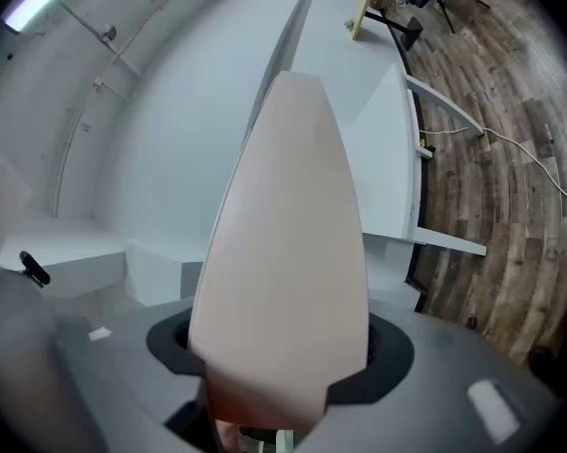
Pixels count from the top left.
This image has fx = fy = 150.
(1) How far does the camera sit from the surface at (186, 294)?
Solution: 75.1 cm
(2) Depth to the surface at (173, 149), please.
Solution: 87.4 cm
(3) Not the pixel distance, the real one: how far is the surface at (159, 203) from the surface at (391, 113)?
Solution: 146.4 cm
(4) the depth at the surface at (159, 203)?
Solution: 88.9 cm
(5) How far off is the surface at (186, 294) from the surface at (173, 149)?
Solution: 99.6 cm
